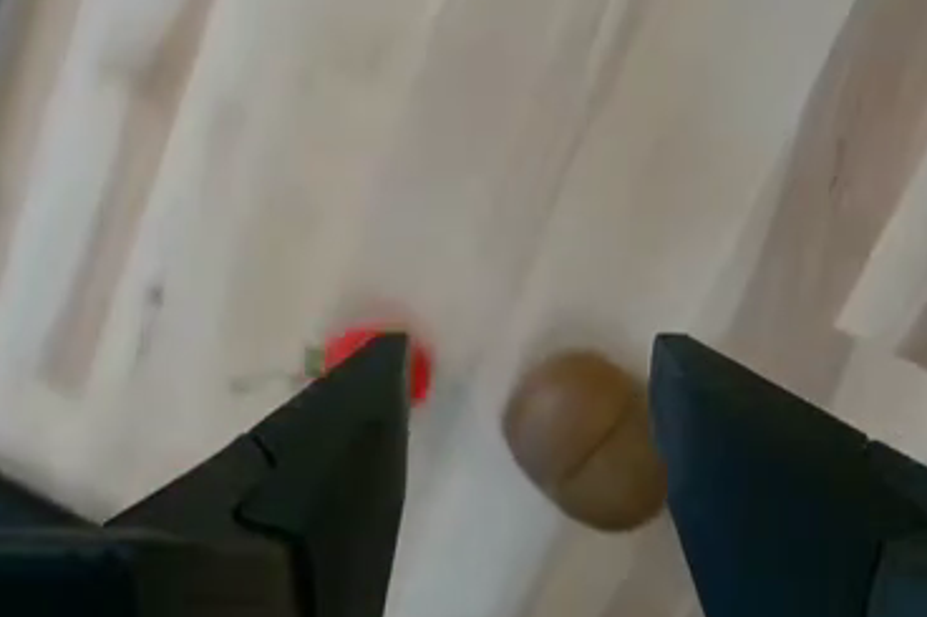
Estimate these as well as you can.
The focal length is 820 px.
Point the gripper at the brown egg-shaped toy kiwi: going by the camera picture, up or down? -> Down
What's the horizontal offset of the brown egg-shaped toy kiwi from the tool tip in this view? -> Right 0.024 m
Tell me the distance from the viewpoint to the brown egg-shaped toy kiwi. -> 0.276 m
